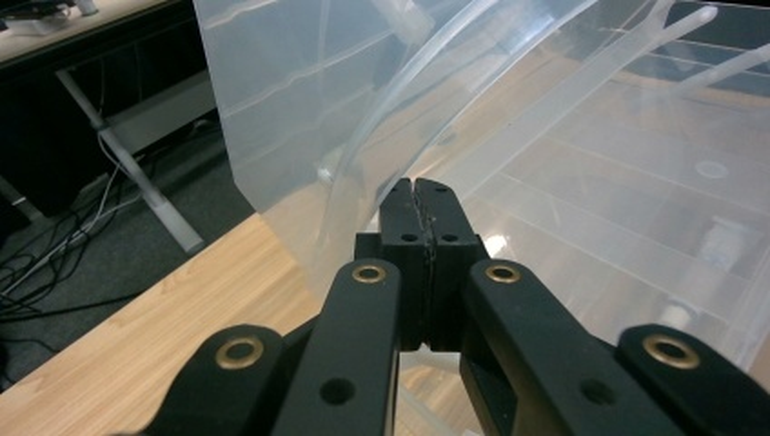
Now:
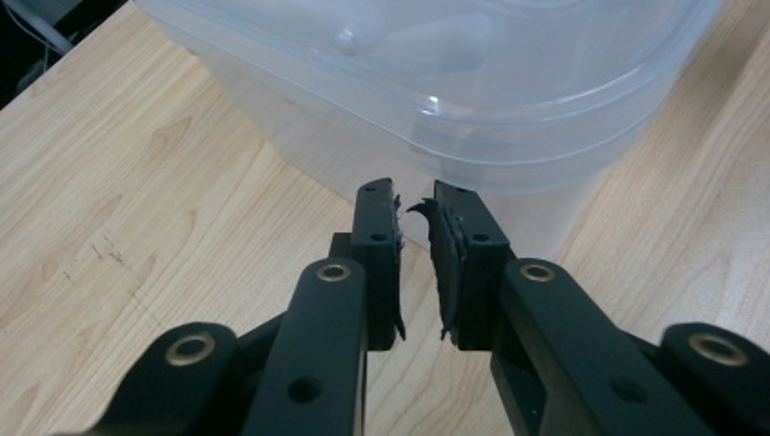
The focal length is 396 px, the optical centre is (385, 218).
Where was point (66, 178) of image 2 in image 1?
hidden
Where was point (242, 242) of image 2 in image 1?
out of view
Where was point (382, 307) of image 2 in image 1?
on the gripper
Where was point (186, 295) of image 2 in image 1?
out of view
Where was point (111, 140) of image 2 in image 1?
hidden
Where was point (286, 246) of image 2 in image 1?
out of view
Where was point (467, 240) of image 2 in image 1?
on the gripper
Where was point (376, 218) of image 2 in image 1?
on the gripper
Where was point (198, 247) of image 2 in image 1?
out of view
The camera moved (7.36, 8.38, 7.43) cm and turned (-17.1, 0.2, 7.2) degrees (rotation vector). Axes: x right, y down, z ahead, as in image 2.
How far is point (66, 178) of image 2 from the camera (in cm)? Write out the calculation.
Same point in image 1: hidden, so can't triangulate
Estimated depth: about 26.7 cm
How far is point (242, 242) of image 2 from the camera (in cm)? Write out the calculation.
Same point in image 1: out of view, so can't triangulate
Estimated depth: about 21.1 cm
